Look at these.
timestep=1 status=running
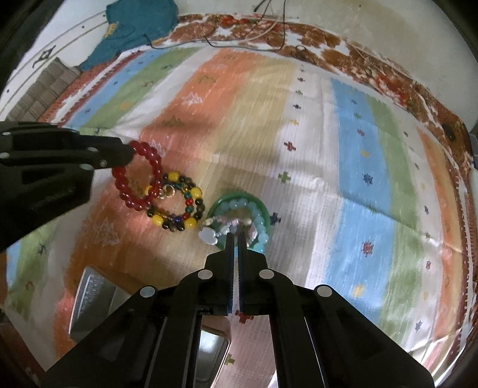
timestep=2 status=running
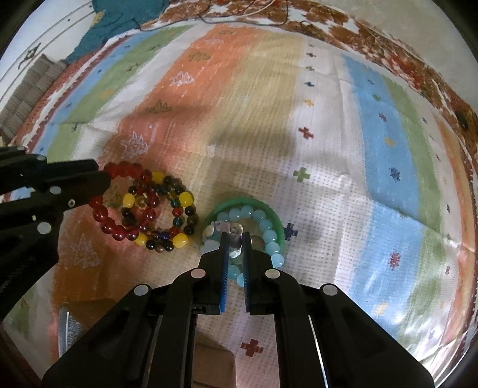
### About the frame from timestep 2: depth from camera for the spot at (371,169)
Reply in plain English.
About 17.8 cm.

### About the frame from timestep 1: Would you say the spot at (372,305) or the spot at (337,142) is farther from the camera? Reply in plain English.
The spot at (337,142) is farther.

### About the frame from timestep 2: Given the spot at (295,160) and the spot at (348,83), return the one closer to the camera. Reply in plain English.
The spot at (295,160), by the look of it.

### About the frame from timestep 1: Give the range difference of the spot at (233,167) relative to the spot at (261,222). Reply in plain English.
3.8 cm behind.

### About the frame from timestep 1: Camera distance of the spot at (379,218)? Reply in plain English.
Roughly 21.0 cm from the viewpoint.

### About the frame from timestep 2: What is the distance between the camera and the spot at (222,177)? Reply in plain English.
That's 17.4 cm.

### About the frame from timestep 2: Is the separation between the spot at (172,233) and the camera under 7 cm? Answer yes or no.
no

